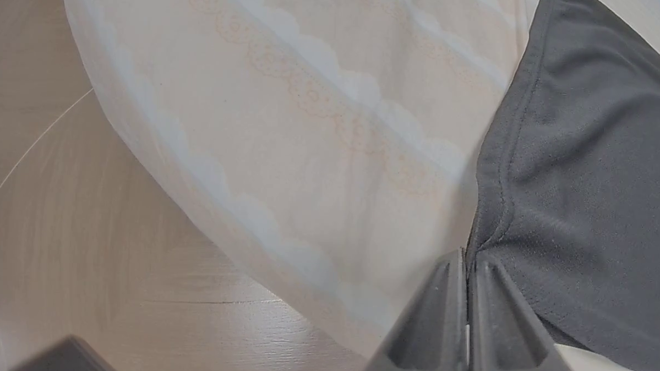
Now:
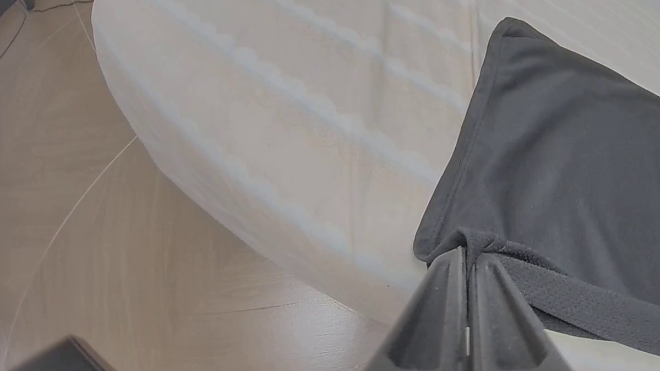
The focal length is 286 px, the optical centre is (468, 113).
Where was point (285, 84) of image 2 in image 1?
[269, 16]
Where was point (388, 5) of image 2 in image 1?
out of view
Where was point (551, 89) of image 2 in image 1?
[604, 88]
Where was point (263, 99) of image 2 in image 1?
[231, 32]
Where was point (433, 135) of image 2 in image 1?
[475, 121]
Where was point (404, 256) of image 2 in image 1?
hidden
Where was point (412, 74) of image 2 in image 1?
[448, 36]
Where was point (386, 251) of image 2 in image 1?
[398, 295]
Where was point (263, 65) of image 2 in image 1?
out of view
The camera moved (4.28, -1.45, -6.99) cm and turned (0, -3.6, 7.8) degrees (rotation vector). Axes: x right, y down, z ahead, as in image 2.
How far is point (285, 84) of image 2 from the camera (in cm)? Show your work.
Match in image 1: (269, 16)
Lens distortion: too large to triangulate
Estimated depth ≈ 20.6 cm
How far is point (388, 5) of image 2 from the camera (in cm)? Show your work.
Match in image 1: out of view, so can't triangulate
Estimated depth ≈ 30.4 cm
